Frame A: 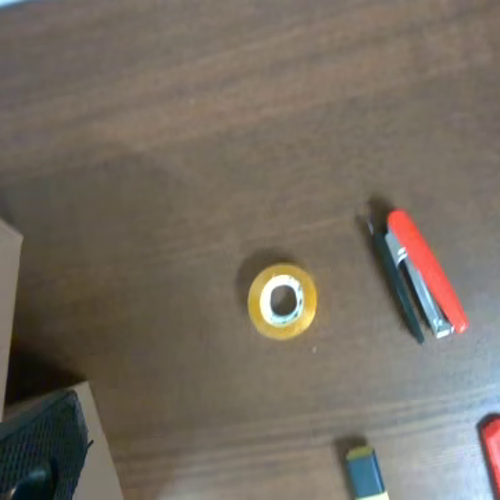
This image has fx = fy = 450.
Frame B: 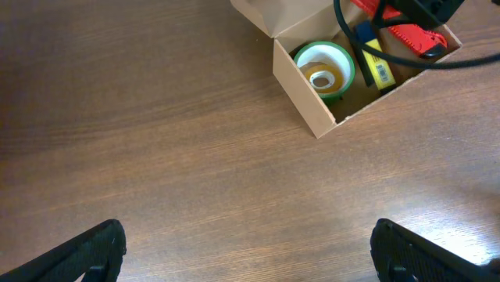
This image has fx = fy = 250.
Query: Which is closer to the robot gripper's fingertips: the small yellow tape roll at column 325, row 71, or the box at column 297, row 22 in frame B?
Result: box
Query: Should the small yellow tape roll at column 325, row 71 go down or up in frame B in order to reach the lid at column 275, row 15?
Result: up
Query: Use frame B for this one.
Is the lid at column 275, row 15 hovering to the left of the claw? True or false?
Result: false
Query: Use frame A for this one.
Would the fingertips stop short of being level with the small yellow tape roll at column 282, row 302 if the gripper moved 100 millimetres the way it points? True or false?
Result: true
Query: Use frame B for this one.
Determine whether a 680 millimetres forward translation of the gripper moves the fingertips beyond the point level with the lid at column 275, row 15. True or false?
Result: true
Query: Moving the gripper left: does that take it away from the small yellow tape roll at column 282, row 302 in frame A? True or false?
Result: false
